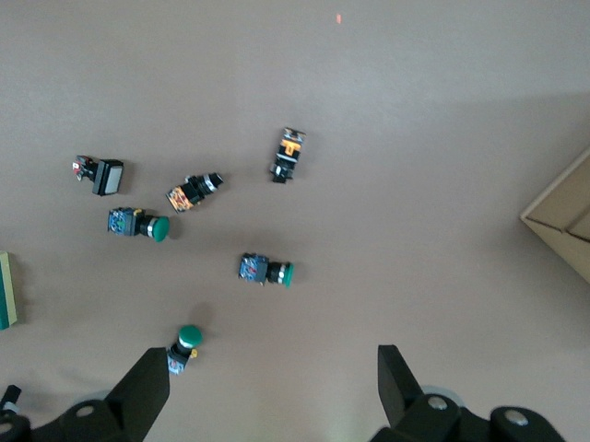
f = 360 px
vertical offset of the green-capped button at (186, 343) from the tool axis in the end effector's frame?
17.1 cm down
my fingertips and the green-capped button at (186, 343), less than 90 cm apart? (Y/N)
Y
